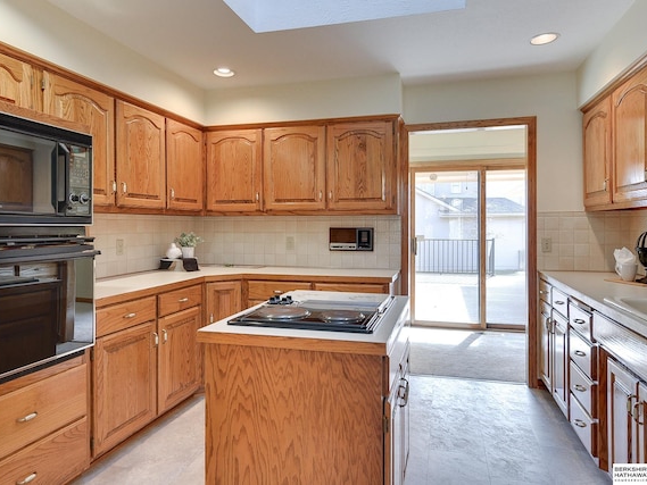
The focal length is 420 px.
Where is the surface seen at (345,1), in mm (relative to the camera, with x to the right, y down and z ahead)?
(126, -1404, 2435)

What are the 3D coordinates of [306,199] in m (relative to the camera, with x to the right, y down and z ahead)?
(-0.14, -0.36, 3.47)

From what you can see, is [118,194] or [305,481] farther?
[118,194]

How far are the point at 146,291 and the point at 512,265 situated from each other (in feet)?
14.6

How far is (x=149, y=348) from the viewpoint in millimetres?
2541

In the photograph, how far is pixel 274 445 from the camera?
1368 millimetres

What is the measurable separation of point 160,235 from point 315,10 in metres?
2.17

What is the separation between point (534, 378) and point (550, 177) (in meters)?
1.57

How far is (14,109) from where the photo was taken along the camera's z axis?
1600 millimetres

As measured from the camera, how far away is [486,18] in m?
2.38

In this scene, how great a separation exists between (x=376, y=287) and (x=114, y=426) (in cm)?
183

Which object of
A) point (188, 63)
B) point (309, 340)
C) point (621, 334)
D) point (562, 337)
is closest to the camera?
point (309, 340)

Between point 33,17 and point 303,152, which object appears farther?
point 303,152

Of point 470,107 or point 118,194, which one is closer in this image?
point 118,194

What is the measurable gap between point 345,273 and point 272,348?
1966 millimetres

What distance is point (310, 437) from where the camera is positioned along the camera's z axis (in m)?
1.34

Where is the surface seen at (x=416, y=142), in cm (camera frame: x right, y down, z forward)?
(115, -124, 516)

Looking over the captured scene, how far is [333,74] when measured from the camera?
10.8 ft

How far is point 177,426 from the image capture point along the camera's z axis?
2.65m

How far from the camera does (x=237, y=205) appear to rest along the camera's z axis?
361 centimetres

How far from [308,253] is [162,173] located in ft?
4.59

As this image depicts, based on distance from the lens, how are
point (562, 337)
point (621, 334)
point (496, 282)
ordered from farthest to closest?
1. point (496, 282)
2. point (562, 337)
3. point (621, 334)

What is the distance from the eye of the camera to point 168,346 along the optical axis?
272cm
